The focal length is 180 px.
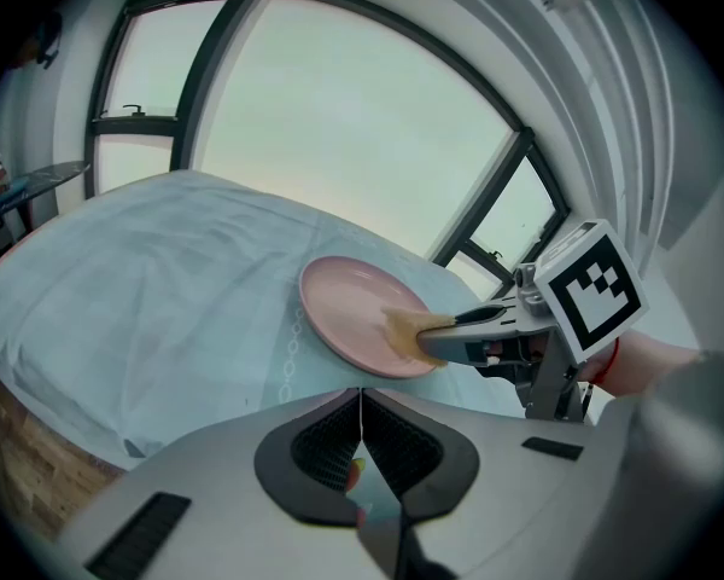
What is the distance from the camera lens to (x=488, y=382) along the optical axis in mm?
296

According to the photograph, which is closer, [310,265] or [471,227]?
[310,265]

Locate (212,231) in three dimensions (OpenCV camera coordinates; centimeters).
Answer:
(-27.0, -10.9, 27.0)

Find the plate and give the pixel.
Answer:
(350, 302)

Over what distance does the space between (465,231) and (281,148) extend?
112.0 cm

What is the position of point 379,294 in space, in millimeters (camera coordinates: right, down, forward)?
(34, 8, 351)

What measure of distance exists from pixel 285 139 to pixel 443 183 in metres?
0.850

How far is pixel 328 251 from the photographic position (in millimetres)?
393

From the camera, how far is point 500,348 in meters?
0.119

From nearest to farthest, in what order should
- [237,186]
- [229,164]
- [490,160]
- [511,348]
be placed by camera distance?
[511,348] → [237,186] → [229,164] → [490,160]

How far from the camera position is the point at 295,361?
0.181 m

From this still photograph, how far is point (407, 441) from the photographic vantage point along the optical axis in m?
0.061

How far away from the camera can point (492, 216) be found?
1.058 meters

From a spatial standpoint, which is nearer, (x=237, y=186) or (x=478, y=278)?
(x=237, y=186)

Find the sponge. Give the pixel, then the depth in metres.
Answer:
(402, 330), 0.197 metres

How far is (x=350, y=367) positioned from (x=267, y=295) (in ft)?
0.474

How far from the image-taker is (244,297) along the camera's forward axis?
0.684 ft

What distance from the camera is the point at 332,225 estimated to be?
52.9 centimetres

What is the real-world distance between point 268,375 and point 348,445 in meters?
0.113
